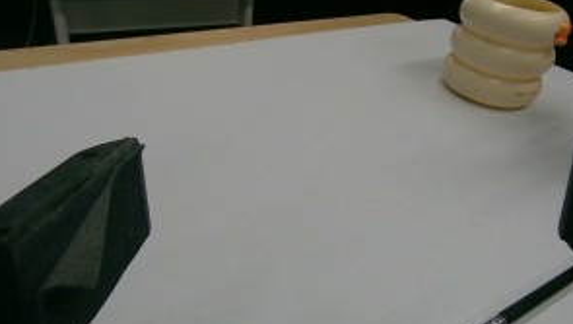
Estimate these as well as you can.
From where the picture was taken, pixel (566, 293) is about 23.2cm away.
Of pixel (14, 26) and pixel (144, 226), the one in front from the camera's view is pixel (144, 226).
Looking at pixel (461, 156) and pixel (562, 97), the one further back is pixel (562, 97).
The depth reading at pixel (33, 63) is 42.7cm.
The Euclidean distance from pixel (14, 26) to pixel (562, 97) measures 169.9cm.
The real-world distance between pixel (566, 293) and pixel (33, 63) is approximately 48.4cm.
